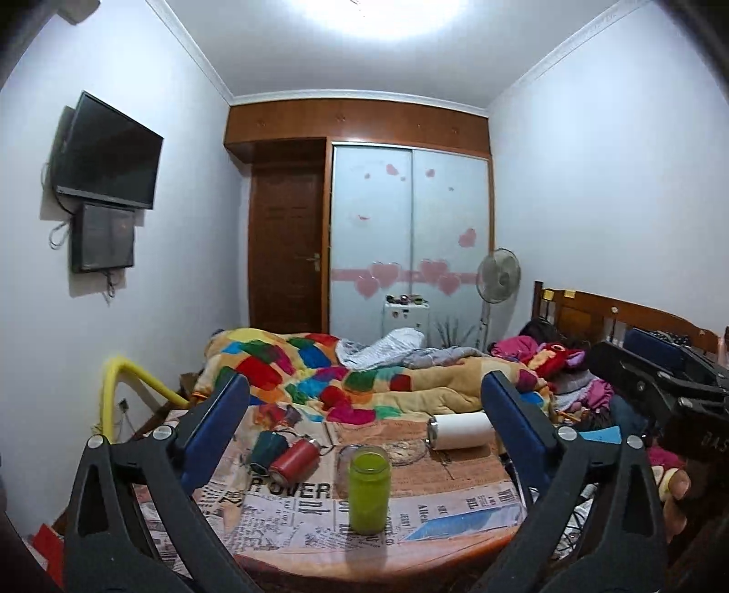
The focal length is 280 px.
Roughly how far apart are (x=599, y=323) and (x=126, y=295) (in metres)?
2.535

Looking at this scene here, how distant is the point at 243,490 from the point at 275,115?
275.3 cm

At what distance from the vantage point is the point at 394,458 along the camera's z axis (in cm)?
54.6

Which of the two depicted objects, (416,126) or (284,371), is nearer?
(284,371)

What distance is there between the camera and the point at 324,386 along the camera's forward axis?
3.378 feet

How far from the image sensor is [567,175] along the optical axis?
1.314 metres

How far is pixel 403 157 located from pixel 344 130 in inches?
23.09

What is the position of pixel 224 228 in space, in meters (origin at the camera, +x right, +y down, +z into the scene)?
(-1.392, -0.646, 2.482)

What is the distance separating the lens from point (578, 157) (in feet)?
3.856

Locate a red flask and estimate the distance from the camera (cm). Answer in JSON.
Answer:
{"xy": [296, 458], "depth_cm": 47.7}

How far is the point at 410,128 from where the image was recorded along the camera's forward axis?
2247 millimetres

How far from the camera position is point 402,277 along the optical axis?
8.108 ft

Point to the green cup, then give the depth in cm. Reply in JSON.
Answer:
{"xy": [369, 488], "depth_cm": 31.7}

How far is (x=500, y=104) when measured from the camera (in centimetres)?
198.0

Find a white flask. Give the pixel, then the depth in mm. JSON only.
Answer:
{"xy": [459, 430], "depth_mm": 538}

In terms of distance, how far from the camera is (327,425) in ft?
2.554

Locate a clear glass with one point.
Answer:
(347, 460)

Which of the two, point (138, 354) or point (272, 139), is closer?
point (138, 354)

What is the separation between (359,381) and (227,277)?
2.129 metres

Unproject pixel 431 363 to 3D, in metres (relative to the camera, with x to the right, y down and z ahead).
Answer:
(0.268, 0.280, 1.087)

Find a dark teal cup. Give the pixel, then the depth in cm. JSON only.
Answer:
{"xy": [267, 449], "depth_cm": 48.3}

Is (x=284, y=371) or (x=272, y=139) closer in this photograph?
(x=284, y=371)

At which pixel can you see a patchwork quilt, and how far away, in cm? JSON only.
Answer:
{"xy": [328, 379], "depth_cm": 108.0}
